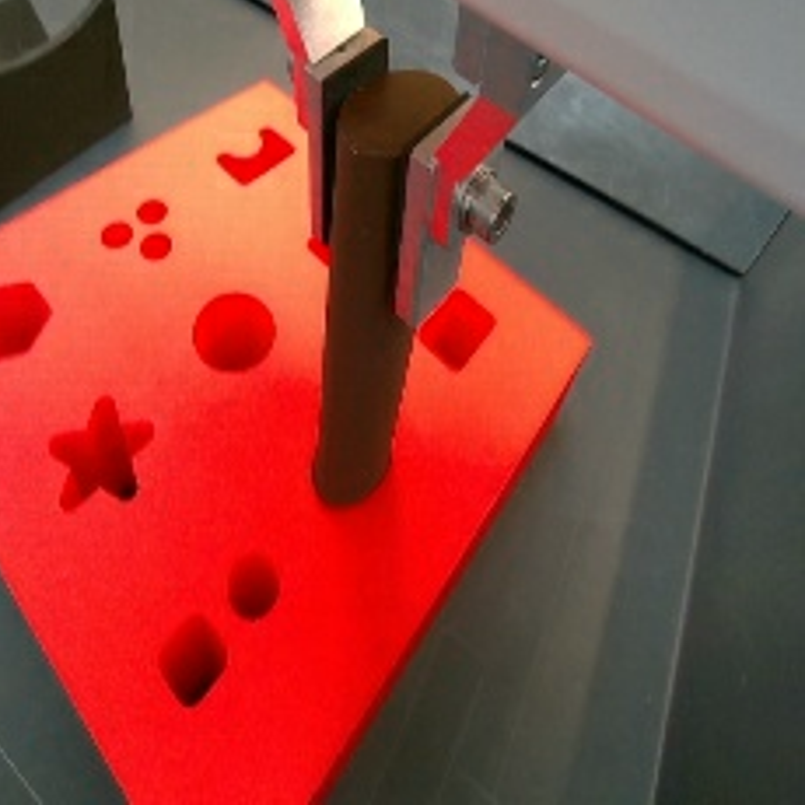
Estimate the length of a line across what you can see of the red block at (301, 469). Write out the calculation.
Real span ≈ 23.1 cm
Edges: (127, 160), (407, 657)
Apparent span = √((407 - 127)² + (657 - 160)²) = 570 px
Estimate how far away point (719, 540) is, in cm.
25.7
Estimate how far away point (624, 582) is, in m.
0.254
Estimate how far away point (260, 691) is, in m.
0.169
